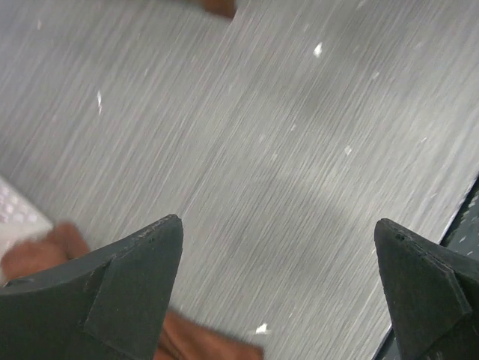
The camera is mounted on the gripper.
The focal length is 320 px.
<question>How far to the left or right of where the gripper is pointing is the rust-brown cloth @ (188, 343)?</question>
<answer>Left by 8.6 cm.</answer>
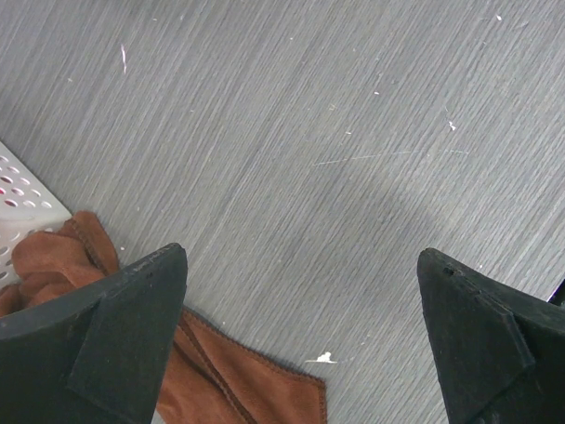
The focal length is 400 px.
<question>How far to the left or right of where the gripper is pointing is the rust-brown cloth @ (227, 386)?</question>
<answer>Left by 5.7 cm.</answer>
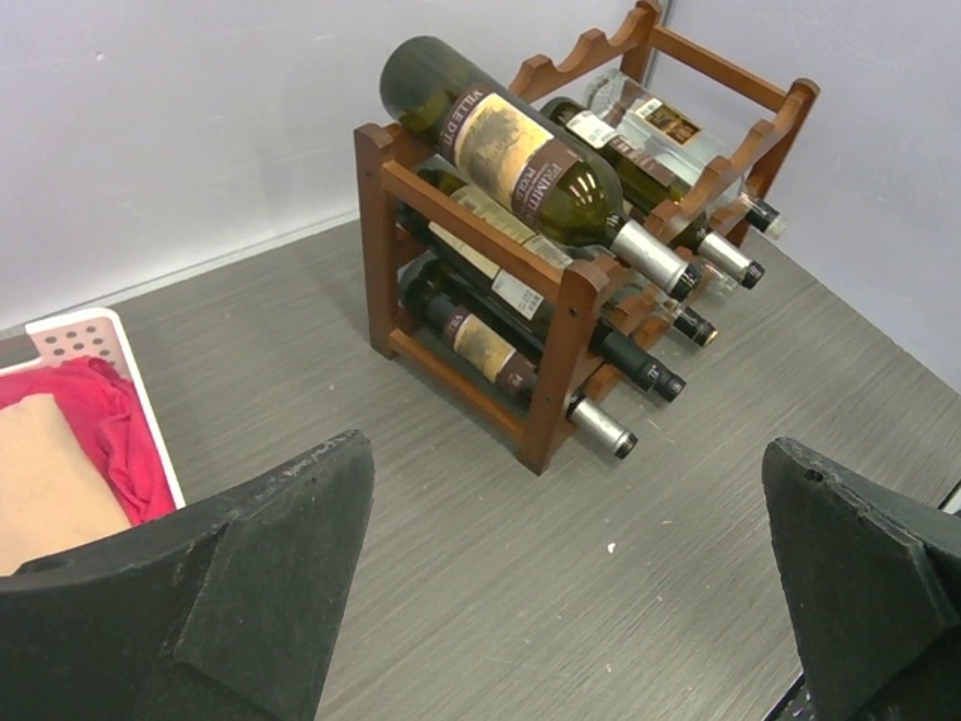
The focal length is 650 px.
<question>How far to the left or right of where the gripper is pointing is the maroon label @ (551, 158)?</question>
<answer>Left by 1.5 cm.</answer>
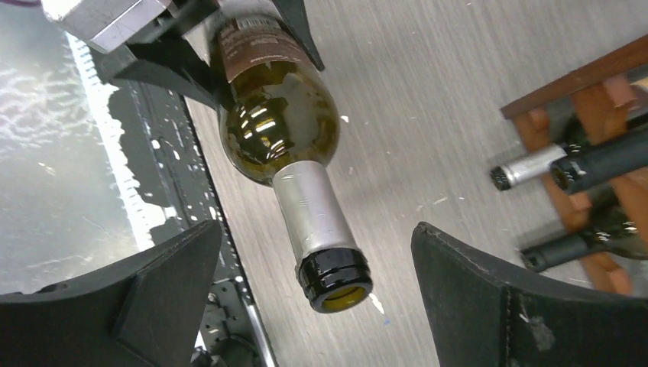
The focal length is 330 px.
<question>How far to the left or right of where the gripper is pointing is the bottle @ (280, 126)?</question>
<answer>Left by 1.8 cm.</answer>
